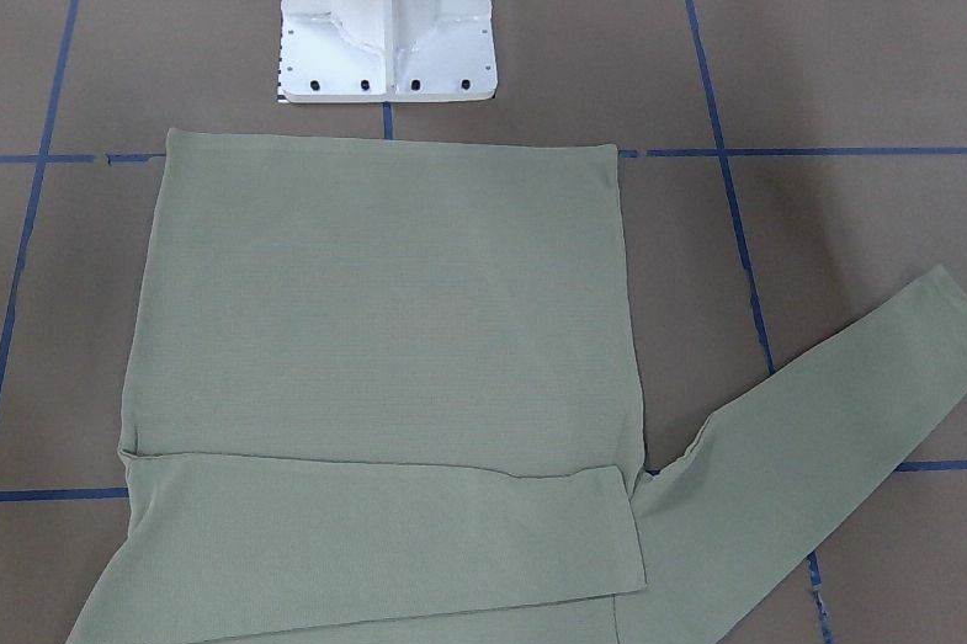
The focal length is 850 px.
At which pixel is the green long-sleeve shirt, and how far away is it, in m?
(399, 532), 0.808 m
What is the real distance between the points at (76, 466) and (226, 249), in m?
0.275
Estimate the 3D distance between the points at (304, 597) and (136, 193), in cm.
50.1
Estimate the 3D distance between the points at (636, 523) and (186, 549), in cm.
42.6
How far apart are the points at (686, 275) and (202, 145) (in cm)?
57.3
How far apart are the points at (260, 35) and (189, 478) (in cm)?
58.2
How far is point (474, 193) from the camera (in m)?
0.977
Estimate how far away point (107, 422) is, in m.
0.846
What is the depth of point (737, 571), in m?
0.808
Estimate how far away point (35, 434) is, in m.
0.841
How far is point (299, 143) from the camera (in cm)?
99.6
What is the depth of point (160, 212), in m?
0.944
